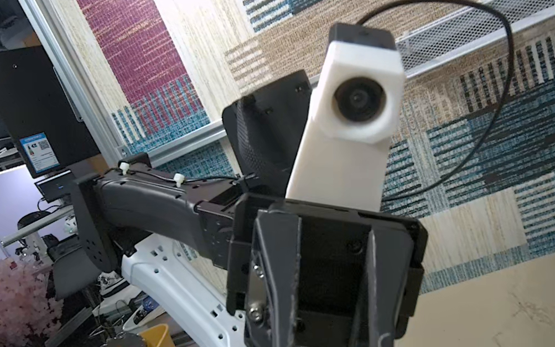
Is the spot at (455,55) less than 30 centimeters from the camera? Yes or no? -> no
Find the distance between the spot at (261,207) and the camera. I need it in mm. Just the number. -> 203
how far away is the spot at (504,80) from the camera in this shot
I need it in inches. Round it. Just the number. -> 23
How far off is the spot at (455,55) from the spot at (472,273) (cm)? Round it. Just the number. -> 39
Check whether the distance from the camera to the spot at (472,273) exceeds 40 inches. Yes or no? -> no
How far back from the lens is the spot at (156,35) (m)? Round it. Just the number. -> 0.70
